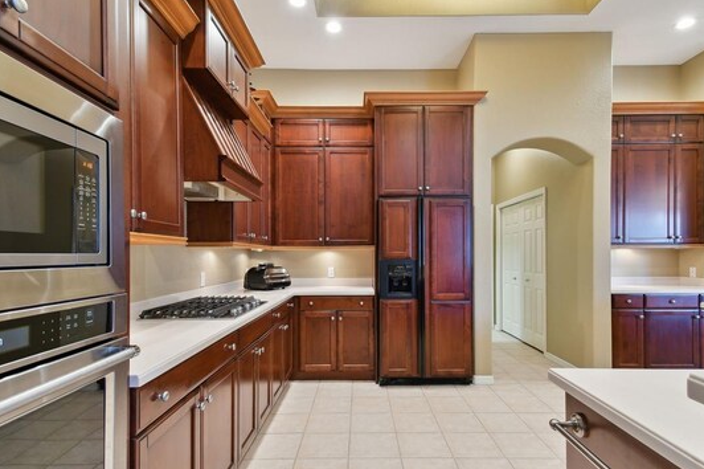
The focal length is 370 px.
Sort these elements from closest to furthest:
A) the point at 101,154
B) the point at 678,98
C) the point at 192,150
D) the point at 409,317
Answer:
the point at 101,154 < the point at 192,150 < the point at 409,317 < the point at 678,98

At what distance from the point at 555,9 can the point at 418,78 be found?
61.2 inches

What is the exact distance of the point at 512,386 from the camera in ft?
12.1

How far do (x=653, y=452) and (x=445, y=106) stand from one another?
11.9ft

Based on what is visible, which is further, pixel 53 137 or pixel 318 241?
pixel 318 241

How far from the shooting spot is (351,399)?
3.40 meters

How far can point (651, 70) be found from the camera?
15.3 ft

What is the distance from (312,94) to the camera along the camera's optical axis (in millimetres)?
4706

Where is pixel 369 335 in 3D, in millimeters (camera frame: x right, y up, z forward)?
(188, -1060, 3851)

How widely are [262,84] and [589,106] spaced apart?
3.67 m

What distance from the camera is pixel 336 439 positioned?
8.67 ft

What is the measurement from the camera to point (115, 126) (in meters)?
1.11

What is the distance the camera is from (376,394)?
11.6 feet

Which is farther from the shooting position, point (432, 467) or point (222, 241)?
point (222, 241)

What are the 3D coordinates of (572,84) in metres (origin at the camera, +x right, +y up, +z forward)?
(2.28, 1.55, 3.92)

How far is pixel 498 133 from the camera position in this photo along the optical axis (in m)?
3.92

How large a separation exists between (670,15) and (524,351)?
13.2 ft

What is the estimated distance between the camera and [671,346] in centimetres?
385

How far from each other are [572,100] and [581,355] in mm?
2723

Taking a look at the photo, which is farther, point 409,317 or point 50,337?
point 409,317

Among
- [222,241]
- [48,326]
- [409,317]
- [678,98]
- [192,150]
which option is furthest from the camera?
[678,98]

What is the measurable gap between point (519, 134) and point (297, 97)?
2615 mm

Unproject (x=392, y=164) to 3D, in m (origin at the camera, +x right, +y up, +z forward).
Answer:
(0.42, 0.71, 3.91)
